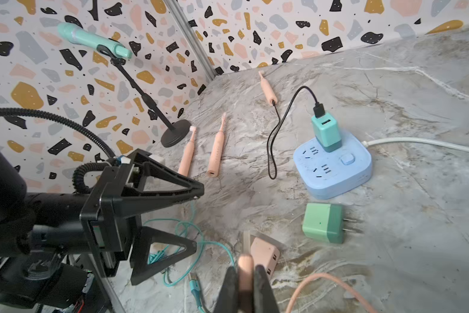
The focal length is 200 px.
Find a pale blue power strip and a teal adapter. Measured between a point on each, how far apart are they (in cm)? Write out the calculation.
Pale blue power strip: at (333, 172), depth ≈ 28.3 cm
Teal adapter: at (325, 124), depth ≈ 28.3 cm
Offset across the image ≈ 6.3 cm
Depth offset = 28.3 - 28.3 = 0.0 cm
Distance = √(offset across the image² + depth offset²) = √(6.3² + 0.0²) = 6.3 cm
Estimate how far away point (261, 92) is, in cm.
59.7
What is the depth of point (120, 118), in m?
0.696
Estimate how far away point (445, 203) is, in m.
0.228
